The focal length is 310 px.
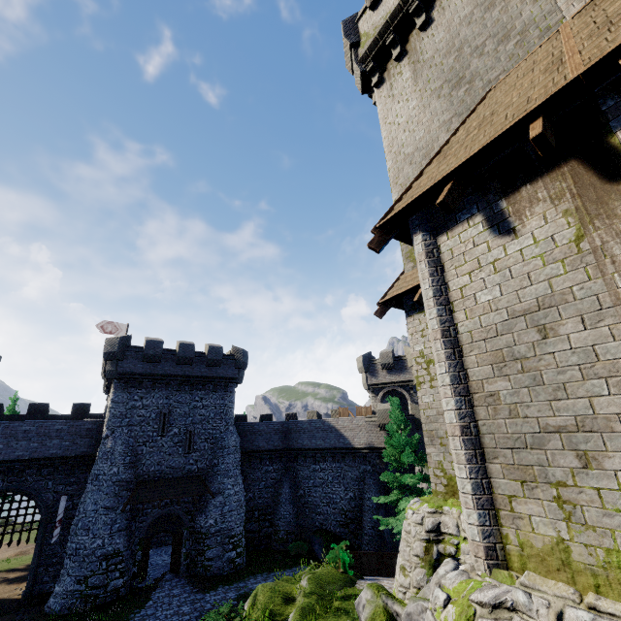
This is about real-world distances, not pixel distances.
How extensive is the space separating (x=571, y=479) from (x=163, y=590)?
26962mm

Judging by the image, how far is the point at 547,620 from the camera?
3299mm

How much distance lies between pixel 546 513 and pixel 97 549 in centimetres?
2644

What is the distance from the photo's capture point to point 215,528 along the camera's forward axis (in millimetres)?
23812

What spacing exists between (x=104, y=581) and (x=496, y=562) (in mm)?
25853

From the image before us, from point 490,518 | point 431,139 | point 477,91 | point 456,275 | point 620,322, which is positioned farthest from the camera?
point 431,139

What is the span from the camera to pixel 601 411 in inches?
138

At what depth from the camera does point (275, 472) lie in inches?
1180

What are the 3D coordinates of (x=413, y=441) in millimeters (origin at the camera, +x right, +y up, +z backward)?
(7239, -9142, -21750)

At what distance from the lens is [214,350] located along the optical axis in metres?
28.2

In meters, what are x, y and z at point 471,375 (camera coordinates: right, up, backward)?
(2.49, -1.02, -4.81)

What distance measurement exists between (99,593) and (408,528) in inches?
896

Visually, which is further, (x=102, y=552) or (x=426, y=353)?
(x=102, y=552)

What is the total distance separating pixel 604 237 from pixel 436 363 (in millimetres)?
2729

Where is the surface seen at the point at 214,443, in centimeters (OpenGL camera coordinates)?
(-820, -1145, -2664)

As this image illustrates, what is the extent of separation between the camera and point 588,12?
530cm

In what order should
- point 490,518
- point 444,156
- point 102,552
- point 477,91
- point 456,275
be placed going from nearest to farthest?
point 490,518
point 456,275
point 444,156
point 477,91
point 102,552

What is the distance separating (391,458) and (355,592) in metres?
8.66

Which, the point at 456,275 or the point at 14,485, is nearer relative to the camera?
the point at 456,275

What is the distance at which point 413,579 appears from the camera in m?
7.17

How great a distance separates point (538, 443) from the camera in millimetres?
3943

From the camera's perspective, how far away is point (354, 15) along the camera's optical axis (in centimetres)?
1473

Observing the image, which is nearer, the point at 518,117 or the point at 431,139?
the point at 518,117
